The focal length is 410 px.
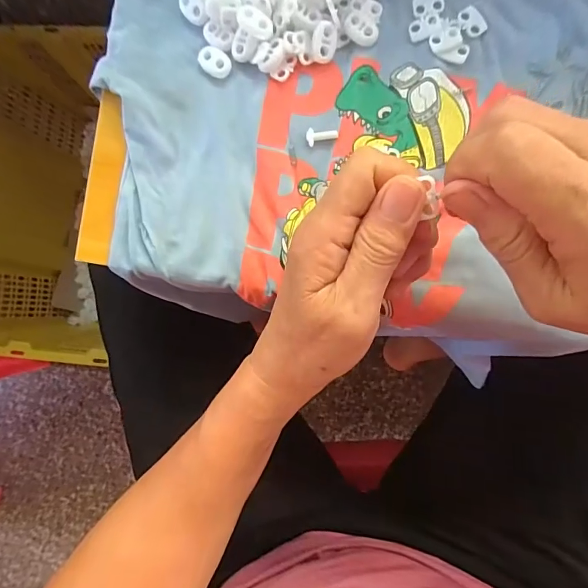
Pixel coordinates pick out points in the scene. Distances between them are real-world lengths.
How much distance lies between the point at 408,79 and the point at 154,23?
0.17 meters

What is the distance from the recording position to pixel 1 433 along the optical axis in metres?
0.83

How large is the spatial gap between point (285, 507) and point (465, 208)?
1.045 feet

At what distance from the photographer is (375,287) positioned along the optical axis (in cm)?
18.0

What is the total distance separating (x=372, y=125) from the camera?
10.14 inches

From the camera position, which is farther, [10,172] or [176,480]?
[10,172]

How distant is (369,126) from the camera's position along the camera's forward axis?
25.7cm

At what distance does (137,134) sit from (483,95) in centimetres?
21.6

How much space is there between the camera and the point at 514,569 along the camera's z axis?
0.33m

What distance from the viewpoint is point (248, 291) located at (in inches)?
10.41

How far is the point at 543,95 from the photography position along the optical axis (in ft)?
0.82

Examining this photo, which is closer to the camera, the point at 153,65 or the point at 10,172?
the point at 153,65

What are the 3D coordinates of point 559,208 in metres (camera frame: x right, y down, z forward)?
(0.089, -0.029, 0.139)

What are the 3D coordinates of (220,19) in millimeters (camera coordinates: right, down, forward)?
(-45, -169, 256)

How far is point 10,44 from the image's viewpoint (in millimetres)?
641

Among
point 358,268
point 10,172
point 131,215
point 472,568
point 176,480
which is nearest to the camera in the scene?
point 358,268

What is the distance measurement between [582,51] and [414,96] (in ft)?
0.33

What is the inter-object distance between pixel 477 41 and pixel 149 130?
21.0 centimetres

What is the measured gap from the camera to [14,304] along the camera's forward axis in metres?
0.69

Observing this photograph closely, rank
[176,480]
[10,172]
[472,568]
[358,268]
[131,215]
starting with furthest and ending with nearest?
[10,172] > [472,568] > [131,215] > [176,480] > [358,268]

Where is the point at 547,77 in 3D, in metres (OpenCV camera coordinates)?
(0.152, -0.129, 0.248)

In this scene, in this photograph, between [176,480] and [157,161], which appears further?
[157,161]

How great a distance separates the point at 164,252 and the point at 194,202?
3.7 centimetres
